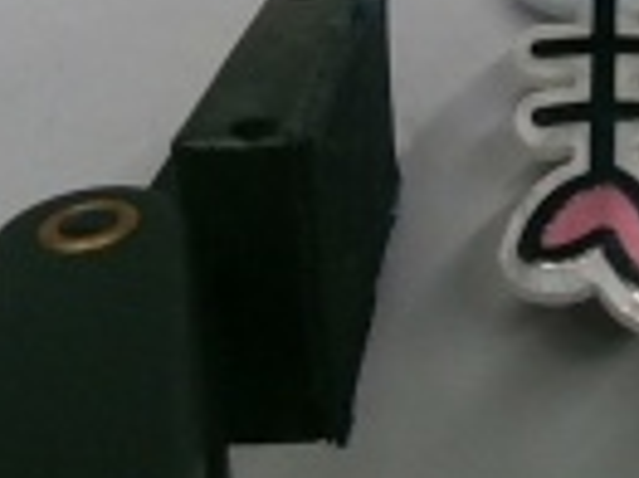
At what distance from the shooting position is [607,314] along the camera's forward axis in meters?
0.102

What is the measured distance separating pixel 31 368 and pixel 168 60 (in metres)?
0.061

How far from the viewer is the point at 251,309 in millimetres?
76

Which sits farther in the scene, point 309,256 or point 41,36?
point 41,36

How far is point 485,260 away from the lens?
0.347 ft

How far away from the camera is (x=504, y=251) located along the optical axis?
10.0 centimetres

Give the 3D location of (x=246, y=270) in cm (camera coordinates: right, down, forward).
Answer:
(-0.5, 0.2, 7.5)

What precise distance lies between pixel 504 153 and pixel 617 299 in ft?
0.071

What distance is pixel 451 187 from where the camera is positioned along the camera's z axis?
4.29 inches

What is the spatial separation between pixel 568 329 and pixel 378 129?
0.027m

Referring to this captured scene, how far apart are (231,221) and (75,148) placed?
4.8 cm

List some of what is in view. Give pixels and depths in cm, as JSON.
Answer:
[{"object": "fish-bone charm", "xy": [607, 109], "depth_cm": 10.3}]

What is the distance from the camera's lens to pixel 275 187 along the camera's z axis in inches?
2.83

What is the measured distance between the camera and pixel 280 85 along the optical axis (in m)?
0.078

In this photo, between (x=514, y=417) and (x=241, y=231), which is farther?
(x=514, y=417)

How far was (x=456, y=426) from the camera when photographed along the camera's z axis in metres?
0.101

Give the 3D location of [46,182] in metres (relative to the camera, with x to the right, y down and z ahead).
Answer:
(-0.027, -0.006, 0.116)
